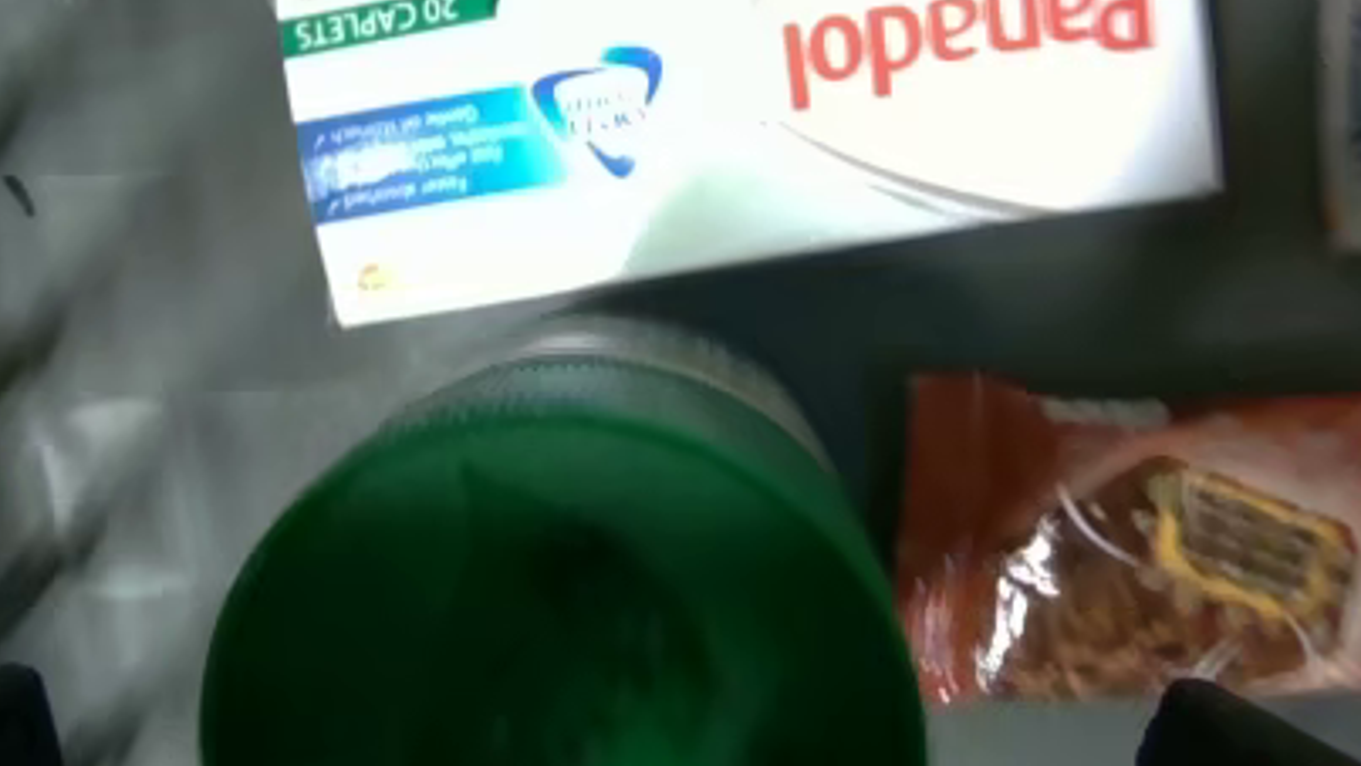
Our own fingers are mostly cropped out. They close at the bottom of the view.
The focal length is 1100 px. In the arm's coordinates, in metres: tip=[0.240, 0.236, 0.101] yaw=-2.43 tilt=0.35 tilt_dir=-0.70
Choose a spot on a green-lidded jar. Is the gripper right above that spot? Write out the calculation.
Green-lidded jar: pixel (569, 710)
Spot straight below the gripper: (590, 739)
Error right in the image ≈ -0.001 m
Error up in the image ≈ 0.005 m
Image right, in the arm's axes = (cos(yaw), sin(yaw)) = (cos(-2.43), sin(-2.43)) = (-0.757, -0.653)
Image up, in the arm's axes = (-sin(yaw), cos(yaw)) = (0.653, -0.757)
Move = error right × image right + error up × image up = -0.001 × (-0.757, -0.653) + 0.005 × (0.653, -0.757) = (0.004, -0.003) m
Target = tip + move = (0.240, 0.236) + (0.004, -0.003) = (0.244, 0.233) m
Distance to move = √(0.004² + (-0.003)²) = 0.005 m
Lined up (within 0.02 m)? 0.005 < 0.02, so yes
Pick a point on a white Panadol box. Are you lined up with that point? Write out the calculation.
White Panadol box: pixel (883, 52)
Spot straight below the gripper: (590, 739)
Error right in the image ≈ 0.034 m
Error up in the image ≈ 0.067 m
Image right, in the arm's axes = (cos(yaw), sin(yaw)) = (cos(-2.43), sin(-2.43)) = (-0.757, -0.653)
Image up, in the arm's axes = (-sin(yaw), cos(yaw)) = (0.653, -0.757)
Move = error right × image right + error up × image up = 0.034 × (-0.757, -0.653) + 0.067 × (0.653, -0.757) = (0.018, -0.073) m
Target = tip + move = (0.240, 0.236) + (0.018, -0.073) = (0.258, 0.163) m
Distance to move = √(0.018² + (-0.073)²) = 0.075 m
Lined up (within 0.02 m)? 0.075 ≥ 0.02, so no
